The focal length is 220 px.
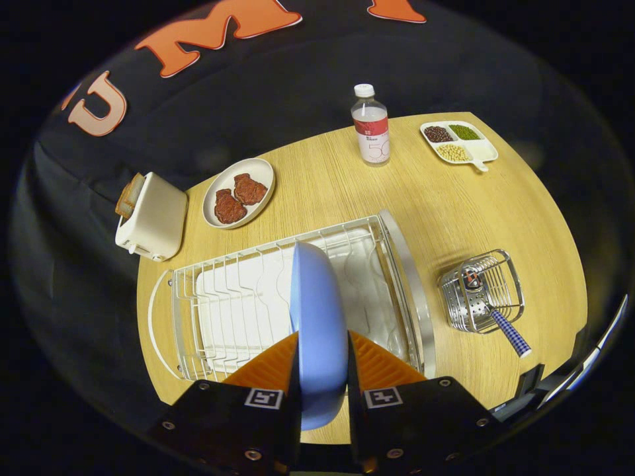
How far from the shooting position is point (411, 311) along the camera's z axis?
0.253m

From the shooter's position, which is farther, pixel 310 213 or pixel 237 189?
pixel 237 189

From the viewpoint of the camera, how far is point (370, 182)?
36.4 centimetres

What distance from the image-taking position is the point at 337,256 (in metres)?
0.322

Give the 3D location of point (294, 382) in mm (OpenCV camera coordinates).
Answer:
(-11, 78, 80)

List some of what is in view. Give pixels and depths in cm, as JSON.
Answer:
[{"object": "dish rack", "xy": [236, 304], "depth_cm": 34.1}, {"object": "basket", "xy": [481, 291], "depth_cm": 22.3}]

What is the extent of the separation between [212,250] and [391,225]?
35.4 cm

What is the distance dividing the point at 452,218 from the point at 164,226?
0.567m

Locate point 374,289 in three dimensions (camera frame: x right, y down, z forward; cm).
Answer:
(7.9, 8.2, 28.8)

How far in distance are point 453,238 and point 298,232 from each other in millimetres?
252

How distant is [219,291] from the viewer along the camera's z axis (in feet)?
1.152

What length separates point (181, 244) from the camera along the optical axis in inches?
17.85

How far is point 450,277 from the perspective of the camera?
23.0cm

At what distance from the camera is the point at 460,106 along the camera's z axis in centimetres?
40.0

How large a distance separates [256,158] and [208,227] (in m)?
0.209

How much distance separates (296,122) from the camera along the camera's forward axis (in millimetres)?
485
